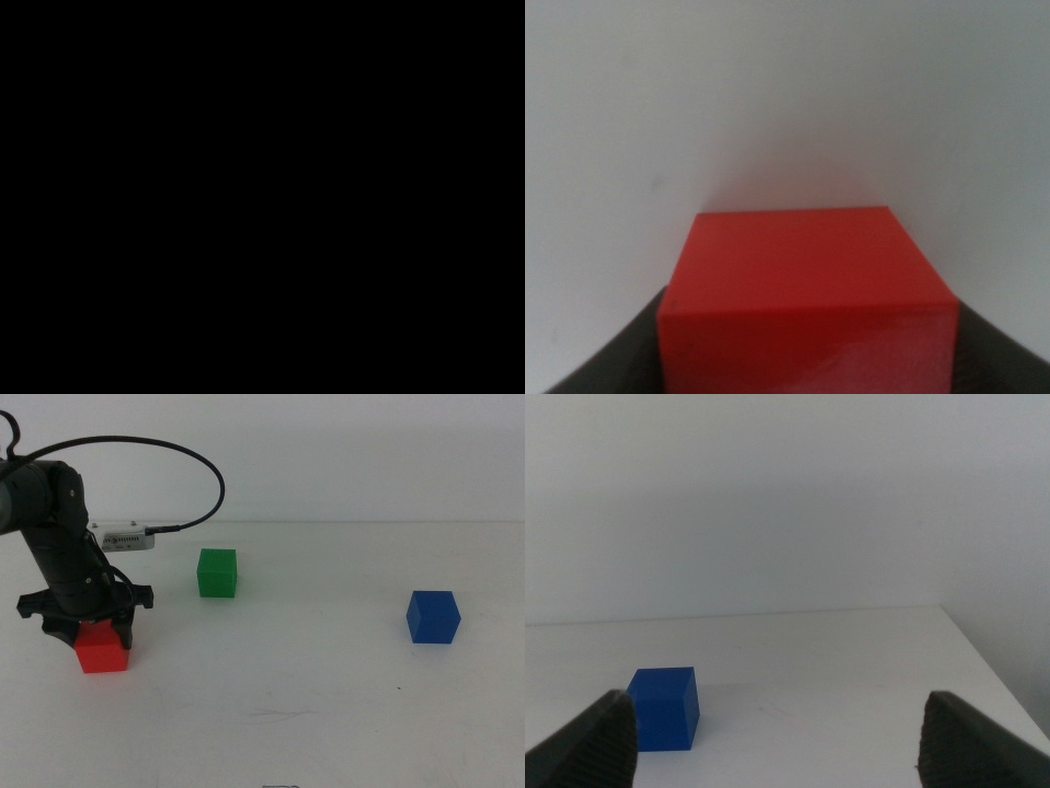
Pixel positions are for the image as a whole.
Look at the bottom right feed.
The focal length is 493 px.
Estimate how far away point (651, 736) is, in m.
0.405
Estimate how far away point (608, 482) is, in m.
0.621
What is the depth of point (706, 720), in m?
0.451
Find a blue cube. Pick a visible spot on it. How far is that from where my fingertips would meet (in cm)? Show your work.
Where the fingertips would meet: at (776, 726), depth ≈ 11.9 cm
Blue cube: at (664, 707), depth ≈ 39.3 cm
Ahead = object depth - fingertip depth = 39.3 - 11.9 = 27.4 cm
Right of the fingertips ≈ -7.2 cm
Down from the fingertips ≈ 5.9 cm
Distance = √(ahead² + right² + down²) = √(27.4² + (-7.2)² + 5.9²) = 28.9 cm
